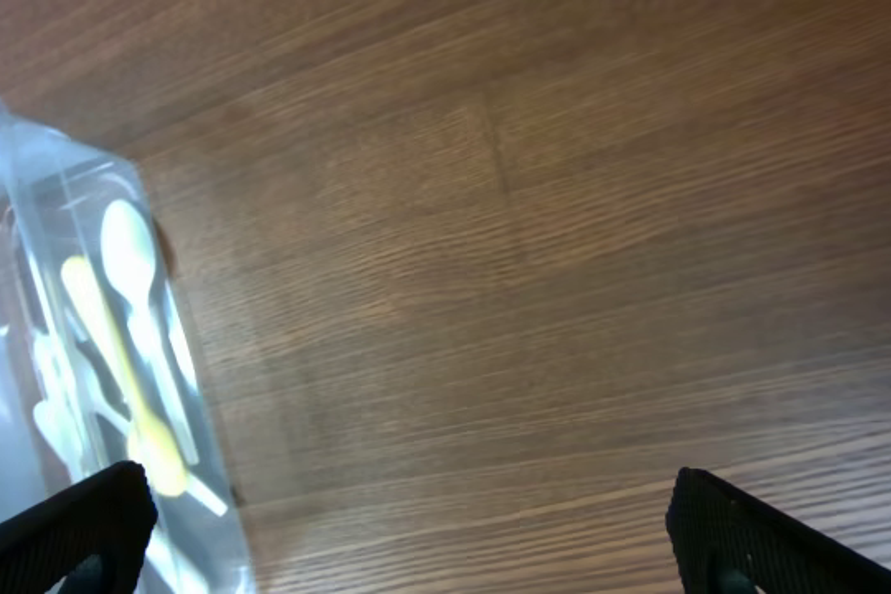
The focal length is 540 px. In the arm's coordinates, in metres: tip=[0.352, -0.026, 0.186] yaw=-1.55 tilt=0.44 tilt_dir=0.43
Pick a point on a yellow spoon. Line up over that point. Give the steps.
Yellow spoon: at (152, 443)
Going straight down, the gripper lands at: (477, 349)
Gap right in the picture ≈ -0.190 m
Gap up in the picture ≈ -0.061 m
Picture right, in the arm's axes = (cos(yaw), sin(yaw)) = (cos(-1.55), sin(-1.55)) = (0.021, -1.000)
Picture up, in the arm's axes = (-sin(yaw), cos(yaw)) = (1.000, 0.021)
Move = gap right * picture right + gap up * picture up = -0.190 * (0.021, -1.000) + (-0.061) * (1.000, 0.021) = (-0.065, 0.189) m
New position = tip + move = (0.352, -0.026) + (-0.065, 0.189) = (0.287, 0.163) m
Distance to move = sqrt((-0.065)^2 + 0.189^2) = 0.200 m
Lined up before moving (within 0.02 m)? 0.200 >= 0.02, so no
